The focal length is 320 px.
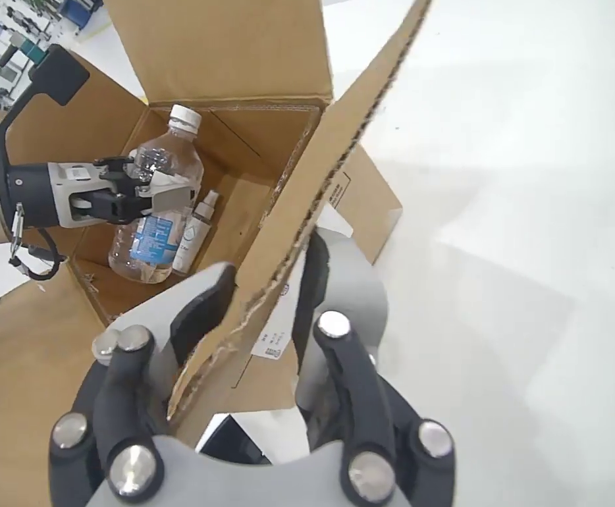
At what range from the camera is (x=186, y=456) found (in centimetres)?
5.7

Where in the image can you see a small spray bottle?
[199, 218]

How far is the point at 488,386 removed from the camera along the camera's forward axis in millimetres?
251

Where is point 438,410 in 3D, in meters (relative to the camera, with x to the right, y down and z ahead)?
(0.103, 0.126, 0.262)

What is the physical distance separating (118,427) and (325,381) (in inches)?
1.93

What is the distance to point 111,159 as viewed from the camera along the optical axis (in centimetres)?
28.9

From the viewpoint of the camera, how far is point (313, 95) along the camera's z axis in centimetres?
22.7

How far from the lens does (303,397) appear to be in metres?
0.088

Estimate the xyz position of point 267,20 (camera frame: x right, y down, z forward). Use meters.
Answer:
(-0.027, -0.156, 0.206)

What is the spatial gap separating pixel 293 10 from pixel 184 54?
14.1 centimetres

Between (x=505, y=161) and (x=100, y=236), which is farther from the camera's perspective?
(x=100, y=236)

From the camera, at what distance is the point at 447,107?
1.121ft

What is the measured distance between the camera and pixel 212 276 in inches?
4.22

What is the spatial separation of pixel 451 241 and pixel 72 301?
0.376 metres

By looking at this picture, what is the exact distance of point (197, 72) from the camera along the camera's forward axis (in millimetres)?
284

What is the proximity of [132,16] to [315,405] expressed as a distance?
389mm

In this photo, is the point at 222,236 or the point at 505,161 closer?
the point at 505,161

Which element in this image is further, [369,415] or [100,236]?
[100,236]
